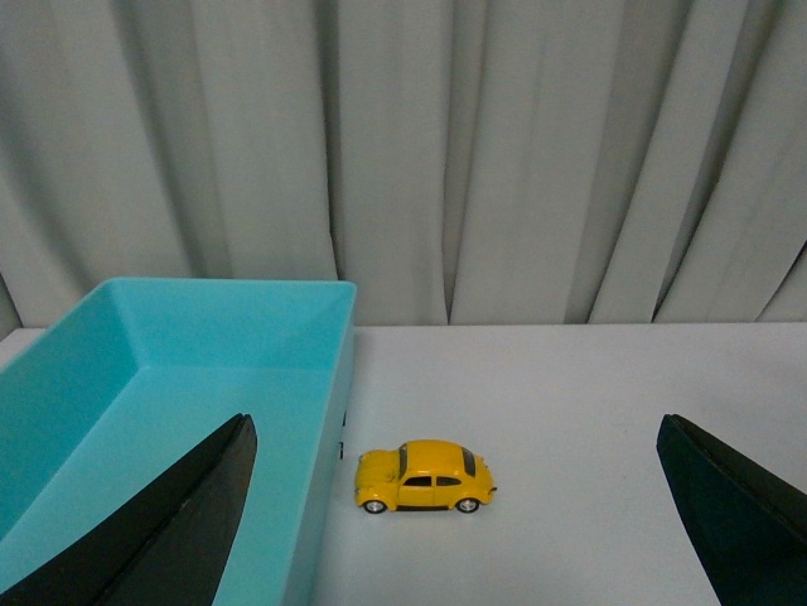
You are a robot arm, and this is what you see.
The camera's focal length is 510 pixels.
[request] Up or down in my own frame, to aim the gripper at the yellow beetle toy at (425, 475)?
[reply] In the gripper's own frame, the vertical direction toward the yellow beetle toy at (425, 475) is down.
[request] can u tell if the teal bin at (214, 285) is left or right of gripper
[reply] Measured against the claw, the teal bin at (214, 285) lies left.
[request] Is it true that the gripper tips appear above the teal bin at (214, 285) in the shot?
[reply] No.
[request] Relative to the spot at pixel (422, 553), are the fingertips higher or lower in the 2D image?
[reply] In the 2D image, the fingertips appear higher than the spot at pixel (422, 553).
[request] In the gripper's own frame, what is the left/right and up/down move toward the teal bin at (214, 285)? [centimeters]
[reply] Aligning the claw with the teal bin at (214, 285) in gripper coordinates takes 17.9 cm left and 14.0 cm down.
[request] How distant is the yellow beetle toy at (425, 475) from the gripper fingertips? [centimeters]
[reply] Straight-line range from the fingertips to the yellow beetle toy at (425, 475): 27.0 cm.
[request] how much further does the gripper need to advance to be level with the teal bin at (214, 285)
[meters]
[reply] Along the gripper's pointing direction, the teal bin at (214, 285) lies ahead of the fingertips by 0.330 m.
